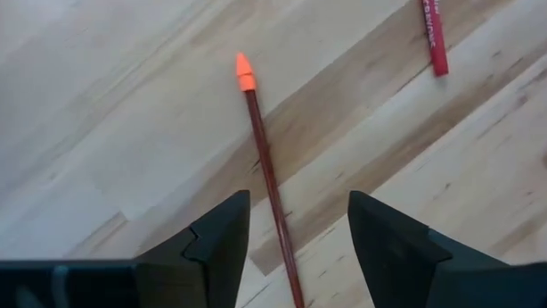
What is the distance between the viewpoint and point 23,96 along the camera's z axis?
0.19 metres

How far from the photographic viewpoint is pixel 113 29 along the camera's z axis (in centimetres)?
18.9

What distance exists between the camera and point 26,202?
196 mm

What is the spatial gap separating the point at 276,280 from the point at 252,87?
0.14 metres

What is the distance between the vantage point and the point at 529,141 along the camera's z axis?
0.659 ft

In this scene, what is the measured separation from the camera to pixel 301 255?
20.3 cm

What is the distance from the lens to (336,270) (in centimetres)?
20.5

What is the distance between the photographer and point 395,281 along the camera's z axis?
0.07 metres

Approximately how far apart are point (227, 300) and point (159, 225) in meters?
0.14

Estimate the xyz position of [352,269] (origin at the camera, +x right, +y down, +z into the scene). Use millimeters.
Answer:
(57, 82, 205)

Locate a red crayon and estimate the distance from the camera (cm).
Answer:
[434, 31], 19.0 cm

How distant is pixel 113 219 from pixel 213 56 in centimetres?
13.0

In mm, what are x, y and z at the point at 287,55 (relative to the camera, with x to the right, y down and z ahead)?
(9, -66, 193)

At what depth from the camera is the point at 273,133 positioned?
196 mm

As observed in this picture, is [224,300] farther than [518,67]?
No

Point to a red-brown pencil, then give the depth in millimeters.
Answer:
(269,185), 197 millimeters

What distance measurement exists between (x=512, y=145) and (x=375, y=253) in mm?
187
